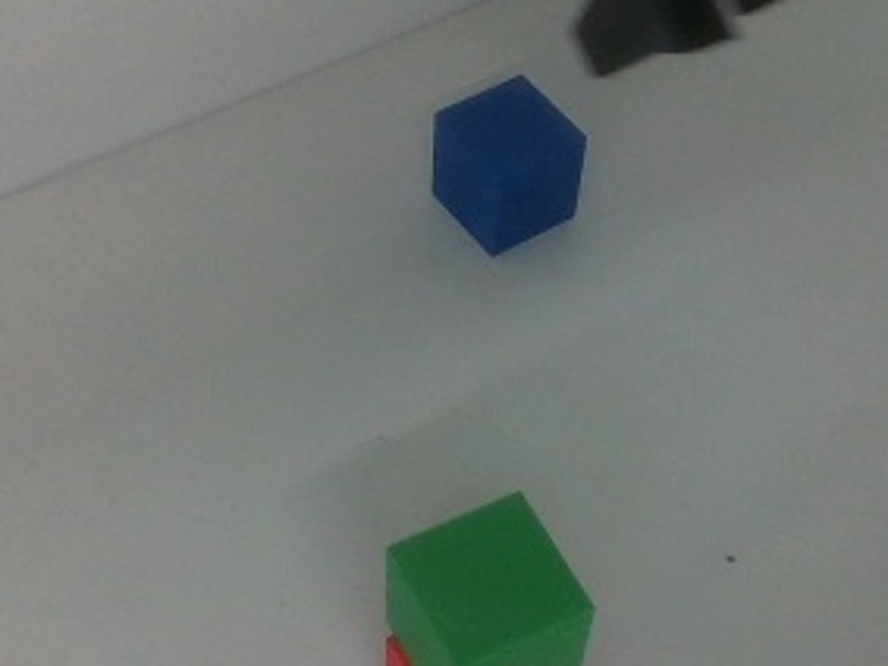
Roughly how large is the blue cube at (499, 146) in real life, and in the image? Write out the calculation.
Physical size ≈ 6.8 cm
Endpoints: (474, 96), (542, 231)
Size in the image = √((542 - 474)² + (231 - 96)²) = 151 px
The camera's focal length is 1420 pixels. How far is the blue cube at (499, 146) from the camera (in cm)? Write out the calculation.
Depth = focal length × physical size / size in the image = 1420 × 6.8 / 151 = 63.9 cm
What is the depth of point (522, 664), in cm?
44.6
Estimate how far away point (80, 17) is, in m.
0.632
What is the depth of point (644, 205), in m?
0.688
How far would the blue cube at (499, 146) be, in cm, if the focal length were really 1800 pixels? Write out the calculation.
Depth = focal length × physical size / size in the image = 1800 × 6.8 / 151 = 81.1 cm
